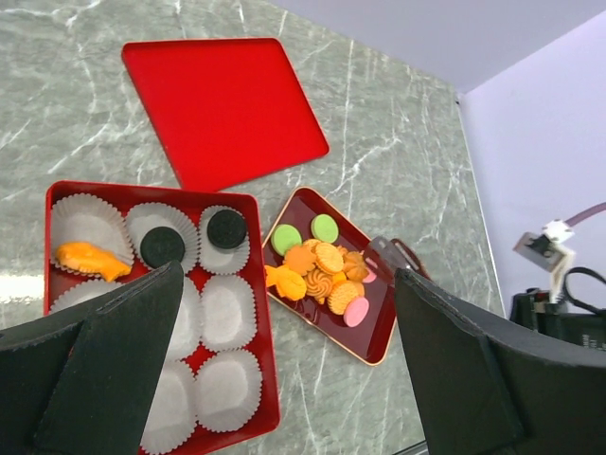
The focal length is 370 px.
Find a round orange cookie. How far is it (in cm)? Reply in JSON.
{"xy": [344, 293], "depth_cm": 49.9}
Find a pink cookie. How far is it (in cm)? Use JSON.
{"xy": [356, 310], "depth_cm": 51.1}
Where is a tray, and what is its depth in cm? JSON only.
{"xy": [125, 196], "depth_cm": 36.5}
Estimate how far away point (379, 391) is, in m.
0.526
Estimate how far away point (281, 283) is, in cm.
46.1
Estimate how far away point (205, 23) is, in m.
0.517
